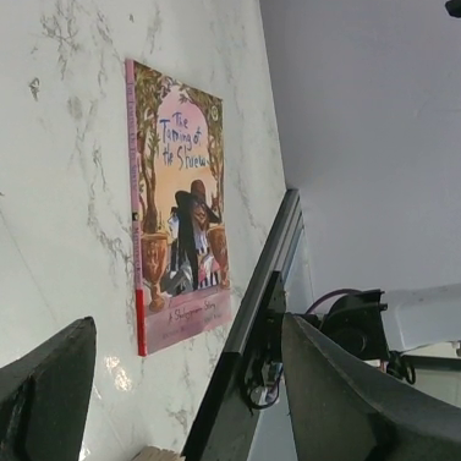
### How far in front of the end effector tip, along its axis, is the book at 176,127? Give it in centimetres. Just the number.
23.0

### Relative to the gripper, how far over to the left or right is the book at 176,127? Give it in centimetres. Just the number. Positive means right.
-1.0

